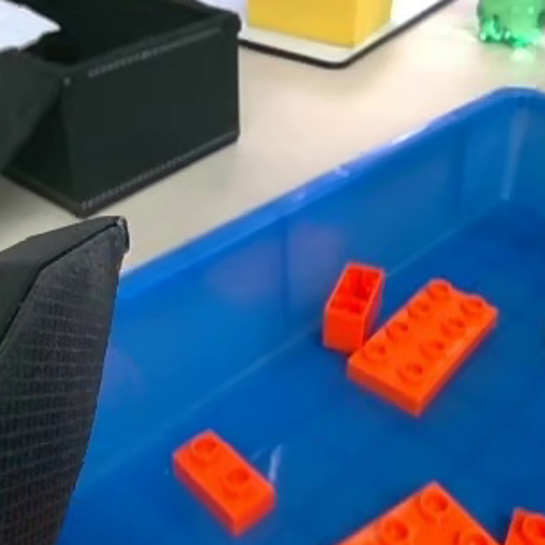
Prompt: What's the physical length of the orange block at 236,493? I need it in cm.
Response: 3.2cm

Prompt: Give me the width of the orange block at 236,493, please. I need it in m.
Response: 0.017m

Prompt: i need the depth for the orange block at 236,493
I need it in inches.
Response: 8.1in

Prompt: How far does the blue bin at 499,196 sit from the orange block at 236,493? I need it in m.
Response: 0.223m

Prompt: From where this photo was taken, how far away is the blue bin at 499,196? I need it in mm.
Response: 372mm

